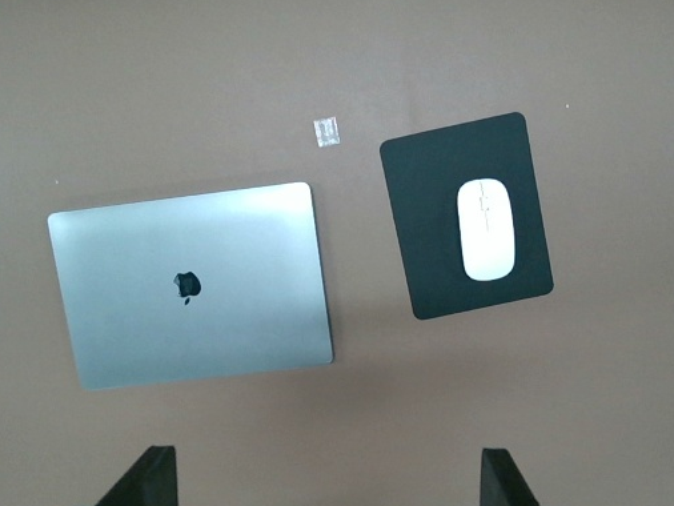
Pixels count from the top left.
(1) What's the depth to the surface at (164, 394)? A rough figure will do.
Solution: 62 cm.
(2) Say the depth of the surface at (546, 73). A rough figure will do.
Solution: 55 cm.
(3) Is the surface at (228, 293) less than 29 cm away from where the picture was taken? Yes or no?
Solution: No.
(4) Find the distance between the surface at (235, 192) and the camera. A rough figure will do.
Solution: 58 cm.
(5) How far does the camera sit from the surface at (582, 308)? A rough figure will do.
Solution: 58 cm.
